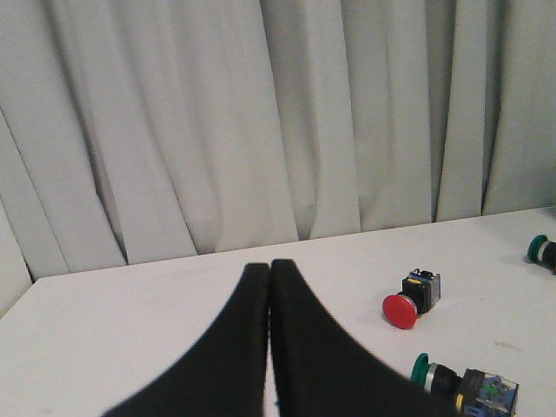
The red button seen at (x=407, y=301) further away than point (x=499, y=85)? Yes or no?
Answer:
no
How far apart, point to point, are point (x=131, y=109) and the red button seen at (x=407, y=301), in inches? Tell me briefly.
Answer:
Roughly 16.9 inches in a straight line.
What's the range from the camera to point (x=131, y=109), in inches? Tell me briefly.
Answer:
Estimated at 23.1 inches.
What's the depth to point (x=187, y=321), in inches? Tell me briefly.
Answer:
About 20.9 inches.
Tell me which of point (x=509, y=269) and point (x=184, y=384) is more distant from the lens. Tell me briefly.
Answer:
Point (x=509, y=269), I'd say.
